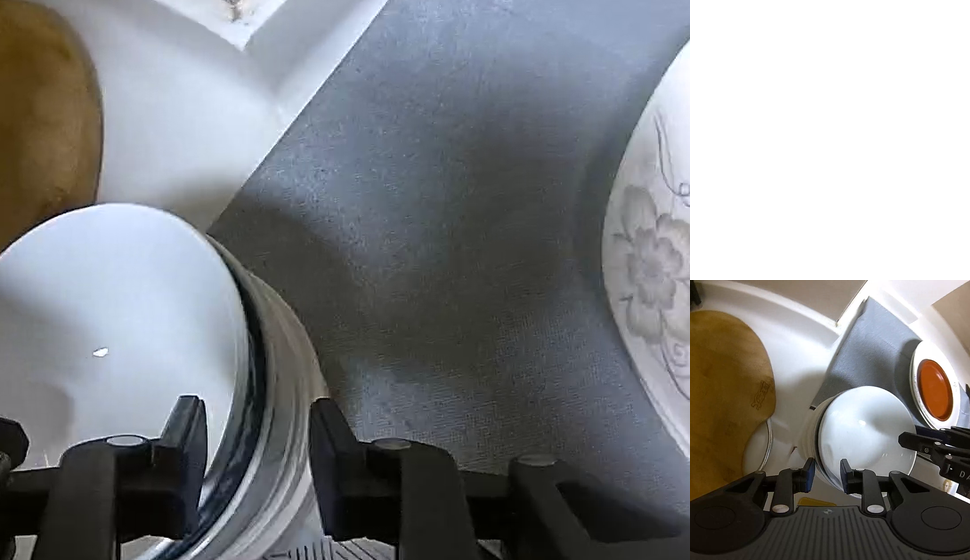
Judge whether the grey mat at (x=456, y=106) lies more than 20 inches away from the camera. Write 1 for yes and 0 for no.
0
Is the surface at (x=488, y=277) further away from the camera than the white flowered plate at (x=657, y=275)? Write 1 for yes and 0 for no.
1
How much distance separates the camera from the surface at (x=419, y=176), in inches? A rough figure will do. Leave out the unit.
10
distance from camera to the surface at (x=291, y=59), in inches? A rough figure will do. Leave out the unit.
11
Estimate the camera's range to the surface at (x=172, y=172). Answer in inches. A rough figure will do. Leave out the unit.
12
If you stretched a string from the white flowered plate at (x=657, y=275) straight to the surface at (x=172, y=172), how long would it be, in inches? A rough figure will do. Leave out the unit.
9
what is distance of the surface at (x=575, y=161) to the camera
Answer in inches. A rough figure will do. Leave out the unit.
10
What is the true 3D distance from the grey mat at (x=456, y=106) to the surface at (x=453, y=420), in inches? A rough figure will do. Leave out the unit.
5
